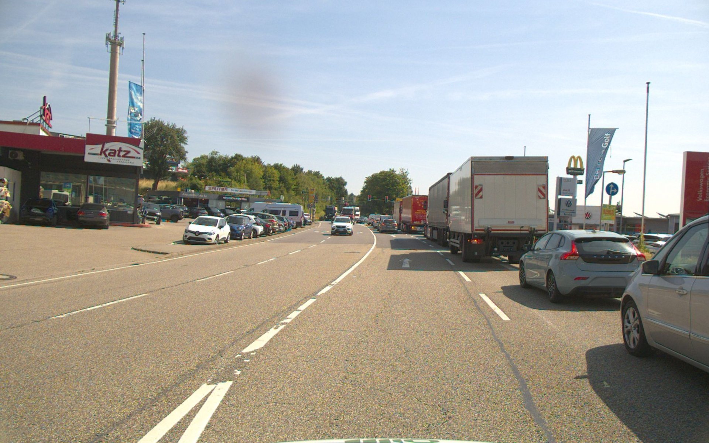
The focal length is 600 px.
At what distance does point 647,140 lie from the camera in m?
27.2

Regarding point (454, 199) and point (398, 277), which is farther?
point (454, 199)

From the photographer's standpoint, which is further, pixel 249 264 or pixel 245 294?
pixel 249 264

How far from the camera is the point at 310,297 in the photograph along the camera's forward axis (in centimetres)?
1186

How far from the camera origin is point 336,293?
12.5 meters

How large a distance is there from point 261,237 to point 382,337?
34.2 meters

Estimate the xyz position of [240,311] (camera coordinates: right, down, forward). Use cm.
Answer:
(-202, 149, 1004)

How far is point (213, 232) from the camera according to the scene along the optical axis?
3161 cm

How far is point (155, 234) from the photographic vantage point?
3542 centimetres

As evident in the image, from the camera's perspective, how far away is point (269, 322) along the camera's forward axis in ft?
29.1

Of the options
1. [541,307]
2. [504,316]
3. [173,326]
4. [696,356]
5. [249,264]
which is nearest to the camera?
[696,356]

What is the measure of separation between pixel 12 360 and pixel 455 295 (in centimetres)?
831

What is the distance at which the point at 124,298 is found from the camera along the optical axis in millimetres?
11684

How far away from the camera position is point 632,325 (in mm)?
7259

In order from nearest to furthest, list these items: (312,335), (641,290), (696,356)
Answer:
(696,356), (641,290), (312,335)

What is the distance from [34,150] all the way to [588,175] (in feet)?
103

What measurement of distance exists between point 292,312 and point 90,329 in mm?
3104

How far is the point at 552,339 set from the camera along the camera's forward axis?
314 inches

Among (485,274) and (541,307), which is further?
(485,274)

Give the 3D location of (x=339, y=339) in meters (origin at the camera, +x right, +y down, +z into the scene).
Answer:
(-0.27, 1.52, 7.79)

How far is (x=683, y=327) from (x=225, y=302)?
25.0 ft

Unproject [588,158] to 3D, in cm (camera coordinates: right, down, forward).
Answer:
(1350, -333, 3530)

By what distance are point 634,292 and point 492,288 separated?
22.4 ft
